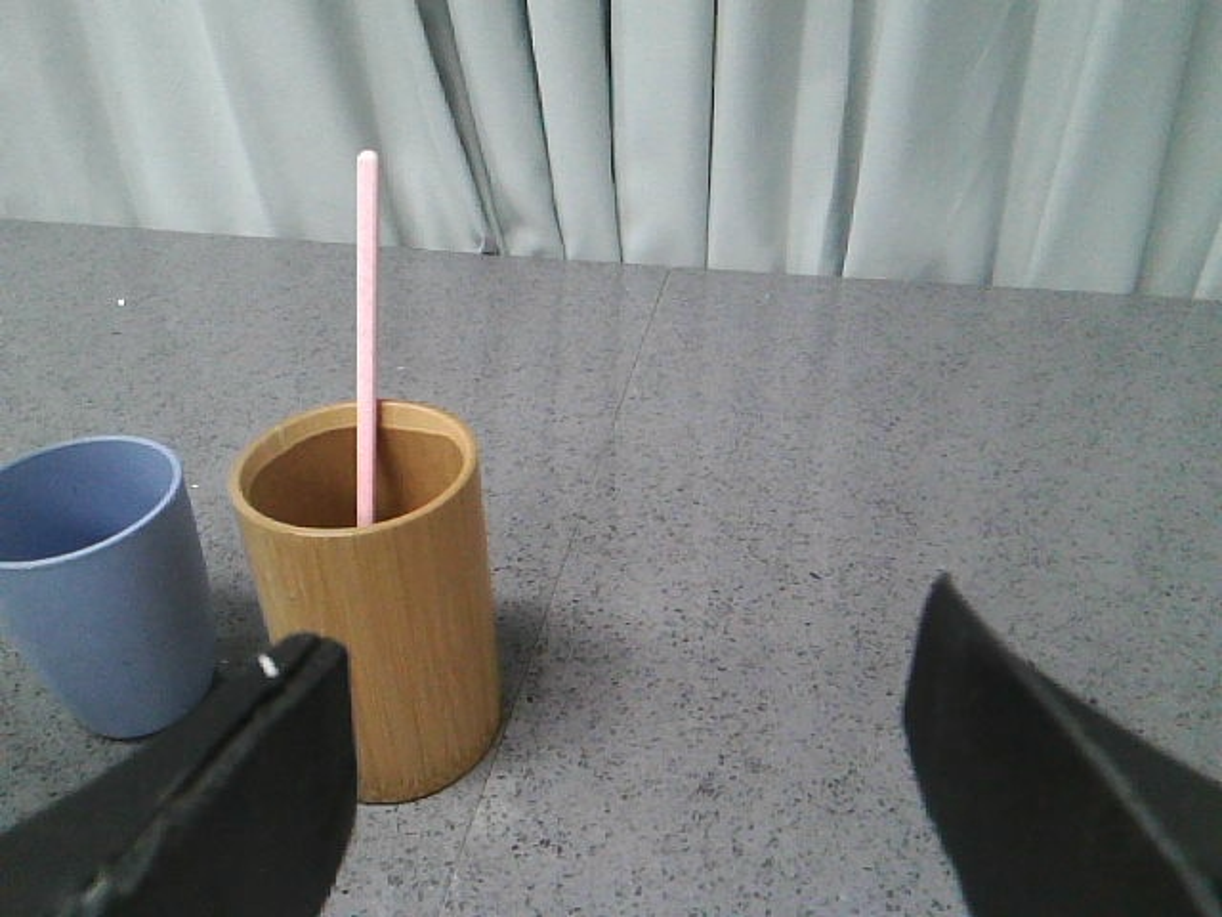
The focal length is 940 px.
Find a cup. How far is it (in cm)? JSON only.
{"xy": [100, 583], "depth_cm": 33.1}
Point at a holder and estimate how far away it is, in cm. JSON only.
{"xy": [375, 631], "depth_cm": 31.1}
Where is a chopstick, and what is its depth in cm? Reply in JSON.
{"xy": [367, 323], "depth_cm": 33.2}
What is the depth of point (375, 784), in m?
0.352
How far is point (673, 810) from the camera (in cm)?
35.4
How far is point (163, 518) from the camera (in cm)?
34.2
